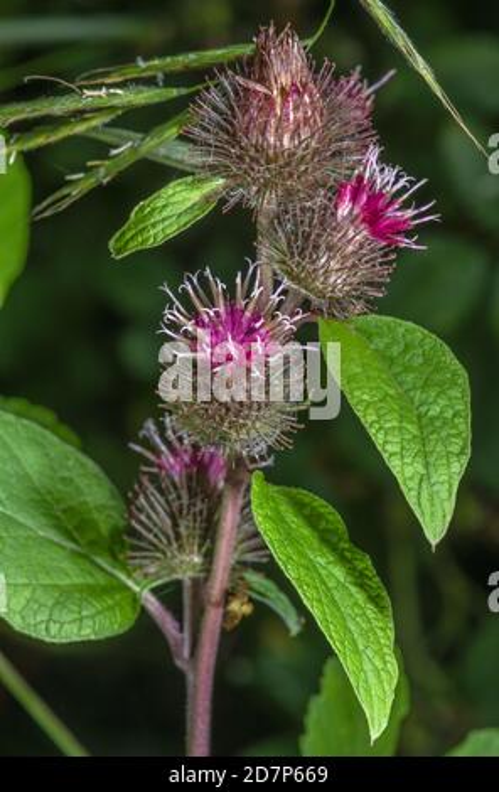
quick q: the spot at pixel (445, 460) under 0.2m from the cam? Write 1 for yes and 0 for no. 0
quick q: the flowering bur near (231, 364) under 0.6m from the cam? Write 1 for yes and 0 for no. 1
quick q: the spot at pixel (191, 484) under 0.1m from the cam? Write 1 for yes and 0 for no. 0
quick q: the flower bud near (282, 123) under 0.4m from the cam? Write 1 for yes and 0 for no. 1
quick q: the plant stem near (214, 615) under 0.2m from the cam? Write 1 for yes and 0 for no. 0
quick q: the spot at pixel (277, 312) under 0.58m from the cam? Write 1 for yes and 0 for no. 1
